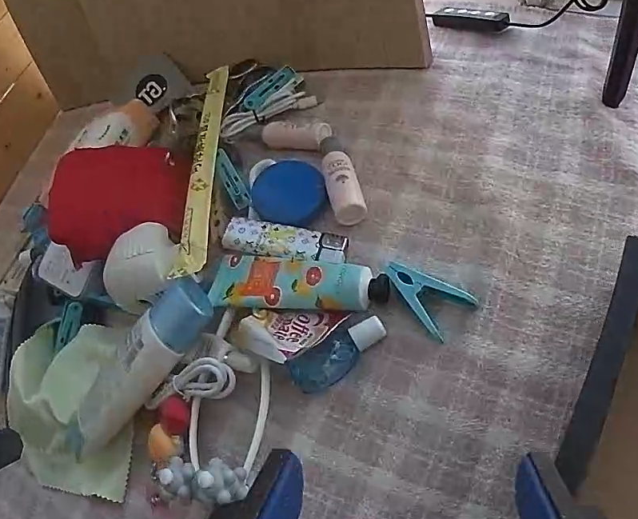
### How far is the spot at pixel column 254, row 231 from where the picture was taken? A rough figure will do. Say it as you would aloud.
thirty-one centimetres

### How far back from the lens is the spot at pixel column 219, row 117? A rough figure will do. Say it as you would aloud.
thirty-nine centimetres

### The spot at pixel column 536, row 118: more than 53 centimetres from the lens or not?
no

